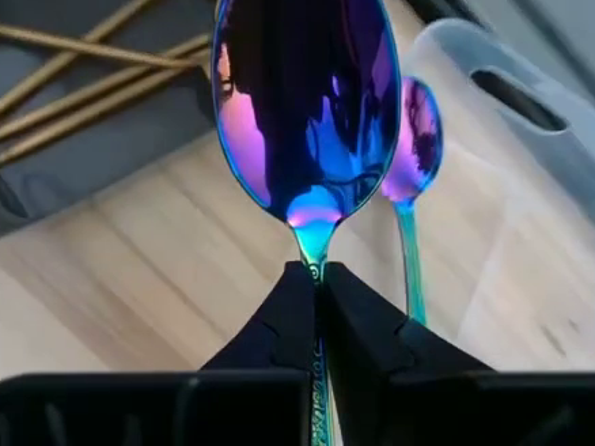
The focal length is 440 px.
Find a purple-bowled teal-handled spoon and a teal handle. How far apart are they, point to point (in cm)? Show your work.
Purple-bowled teal-handled spoon: at (306, 91), depth ~ 10.3 cm
Teal handle: at (402, 207), depth ~ 26.7 cm
Difference across the image ~ 7.4 cm
Depth difference = 26.7 - 10.3 = 16.4 cm
Distance = sqrt(difference across the image**2 + depth difference**2) = sqrt(7.4**2 + 16.4**2) = 18.0 cm
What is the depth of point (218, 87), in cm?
10.4
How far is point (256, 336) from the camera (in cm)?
6.8
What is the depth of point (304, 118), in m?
0.10
